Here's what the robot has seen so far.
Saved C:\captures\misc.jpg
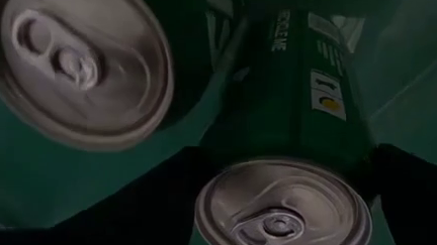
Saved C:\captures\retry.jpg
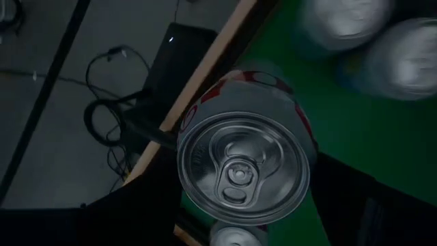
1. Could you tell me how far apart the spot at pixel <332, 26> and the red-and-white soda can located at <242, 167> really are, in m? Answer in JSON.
{"estimate_m": 0.154}
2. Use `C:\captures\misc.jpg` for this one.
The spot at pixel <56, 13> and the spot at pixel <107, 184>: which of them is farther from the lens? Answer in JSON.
{"estimate": "spot at pixel <107, 184>"}
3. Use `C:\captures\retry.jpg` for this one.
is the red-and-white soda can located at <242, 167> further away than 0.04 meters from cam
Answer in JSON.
{"estimate": true}
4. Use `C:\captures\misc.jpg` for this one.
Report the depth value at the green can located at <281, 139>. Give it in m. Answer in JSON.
{"estimate_m": 0.090}
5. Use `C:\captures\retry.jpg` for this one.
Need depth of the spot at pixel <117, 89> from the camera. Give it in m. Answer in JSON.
{"estimate_m": 1.280}
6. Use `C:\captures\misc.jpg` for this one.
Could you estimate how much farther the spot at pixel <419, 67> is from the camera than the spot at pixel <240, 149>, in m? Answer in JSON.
{"estimate_m": 0.096}
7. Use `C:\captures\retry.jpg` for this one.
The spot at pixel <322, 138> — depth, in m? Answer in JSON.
{"estimate_m": 0.313}
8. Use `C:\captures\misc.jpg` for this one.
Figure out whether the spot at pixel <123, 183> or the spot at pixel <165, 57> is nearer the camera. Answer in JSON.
{"estimate": "spot at pixel <165, 57>"}
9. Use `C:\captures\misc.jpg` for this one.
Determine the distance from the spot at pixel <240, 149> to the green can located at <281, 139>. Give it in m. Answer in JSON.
{"estimate_m": 0.012}
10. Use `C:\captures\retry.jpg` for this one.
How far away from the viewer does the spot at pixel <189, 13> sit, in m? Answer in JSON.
{"estimate_m": 1.130}
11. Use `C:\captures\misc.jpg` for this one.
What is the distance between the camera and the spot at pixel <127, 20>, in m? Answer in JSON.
{"estimate_m": 0.090}
